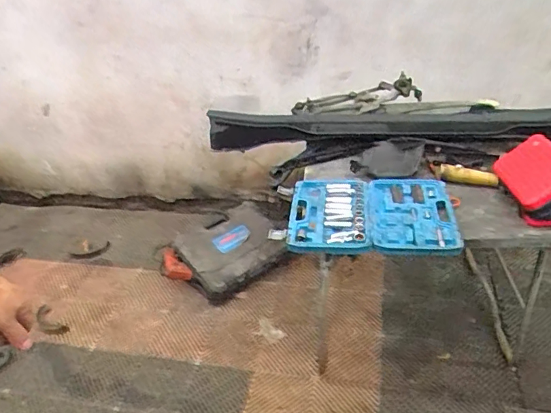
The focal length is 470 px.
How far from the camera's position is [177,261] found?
1831 mm

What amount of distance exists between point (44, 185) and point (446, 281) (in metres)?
2.154

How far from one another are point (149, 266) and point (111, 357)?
1.437 feet

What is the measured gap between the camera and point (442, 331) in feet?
5.509

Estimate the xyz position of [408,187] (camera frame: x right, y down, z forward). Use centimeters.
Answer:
(35.5, -5.2, 124.6)

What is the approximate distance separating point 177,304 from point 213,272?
20.4cm

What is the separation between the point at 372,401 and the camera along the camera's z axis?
4.757 feet

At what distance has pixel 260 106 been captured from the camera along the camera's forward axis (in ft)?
6.500

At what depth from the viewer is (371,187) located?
1227mm

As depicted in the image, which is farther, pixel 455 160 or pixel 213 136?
pixel 213 136

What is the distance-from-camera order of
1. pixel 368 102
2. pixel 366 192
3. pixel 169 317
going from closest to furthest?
pixel 366 192 → pixel 368 102 → pixel 169 317

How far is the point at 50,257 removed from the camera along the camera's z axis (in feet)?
7.087

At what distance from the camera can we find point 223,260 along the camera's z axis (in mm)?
1815

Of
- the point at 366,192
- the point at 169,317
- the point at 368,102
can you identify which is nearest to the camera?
the point at 366,192

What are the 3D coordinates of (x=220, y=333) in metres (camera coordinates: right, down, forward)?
(-0.200, 0.465, 1.700)

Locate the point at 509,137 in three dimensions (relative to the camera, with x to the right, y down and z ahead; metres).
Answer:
(0.678, -0.200, 1.351)

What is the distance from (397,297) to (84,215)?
1.647 meters

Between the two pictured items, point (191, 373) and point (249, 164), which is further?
point (249, 164)

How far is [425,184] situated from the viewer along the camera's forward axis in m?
1.249

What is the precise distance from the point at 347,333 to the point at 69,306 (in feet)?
3.569

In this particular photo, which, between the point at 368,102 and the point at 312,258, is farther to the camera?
the point at 312,258

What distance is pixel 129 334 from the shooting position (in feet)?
5.603

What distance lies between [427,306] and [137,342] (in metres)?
1.099
